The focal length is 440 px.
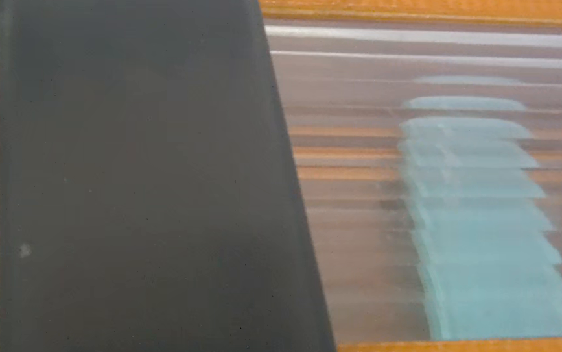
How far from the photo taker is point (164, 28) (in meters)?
0.104

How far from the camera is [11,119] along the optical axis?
8.8 centimetres

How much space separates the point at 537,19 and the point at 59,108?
0.158m

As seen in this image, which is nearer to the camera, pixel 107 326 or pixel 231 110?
pixel 107 326

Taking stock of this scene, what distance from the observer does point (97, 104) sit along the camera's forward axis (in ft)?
0.306

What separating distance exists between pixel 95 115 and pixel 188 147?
22 millimetres

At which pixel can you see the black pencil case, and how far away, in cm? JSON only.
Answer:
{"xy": [159, 206], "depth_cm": 8.8}

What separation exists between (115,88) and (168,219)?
3.2 cm

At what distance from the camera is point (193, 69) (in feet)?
0.333

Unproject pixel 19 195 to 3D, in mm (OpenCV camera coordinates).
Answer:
(-54, 4, 81)

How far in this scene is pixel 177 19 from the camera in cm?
10.5

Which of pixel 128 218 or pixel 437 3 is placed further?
pixel 437 3

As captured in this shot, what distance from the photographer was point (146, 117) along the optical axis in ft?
0.311

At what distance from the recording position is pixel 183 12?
0.106 m

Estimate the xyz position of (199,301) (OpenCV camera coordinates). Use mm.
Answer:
(-16, 23, 82)

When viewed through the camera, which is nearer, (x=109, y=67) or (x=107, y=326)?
(x=107, y=326)

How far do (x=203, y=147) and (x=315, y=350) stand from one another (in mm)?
45

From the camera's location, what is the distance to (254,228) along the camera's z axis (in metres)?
0.090
